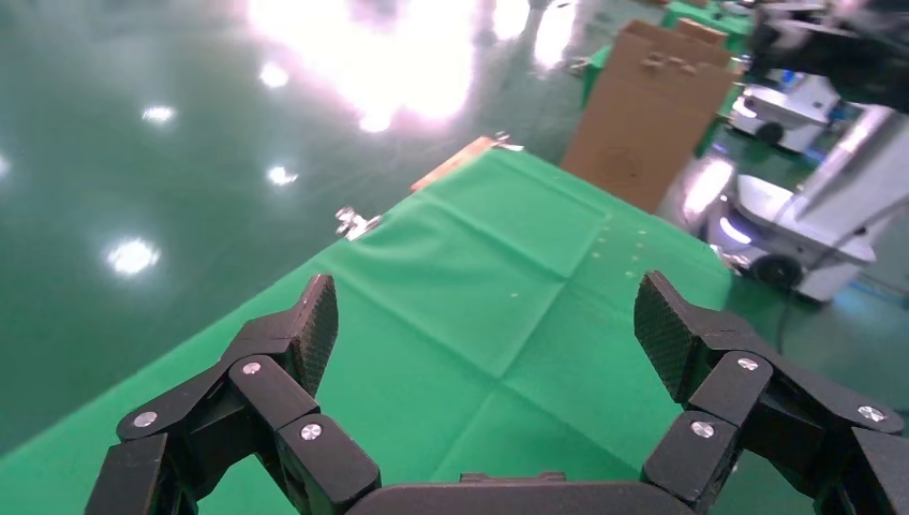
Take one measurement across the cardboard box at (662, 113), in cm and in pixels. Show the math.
Real span ≈ 41.4 cm
Edge pixels: (597, 81), (702, 134)
Span in pixels = √((702 - 597)² + (134 - 81)²) = 118 px
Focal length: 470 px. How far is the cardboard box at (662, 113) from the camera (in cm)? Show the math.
Depth = focal length × real span / span in pixels = 470 × 41.4 / 118 = 164.9 cm
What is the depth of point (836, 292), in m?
2.089
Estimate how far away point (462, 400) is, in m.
0.607
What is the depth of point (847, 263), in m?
1.989
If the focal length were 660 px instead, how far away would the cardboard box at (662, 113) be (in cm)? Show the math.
Depth = focal length × real span / span in pixels = 660 × 41.4 / 118 = 231.6 cm
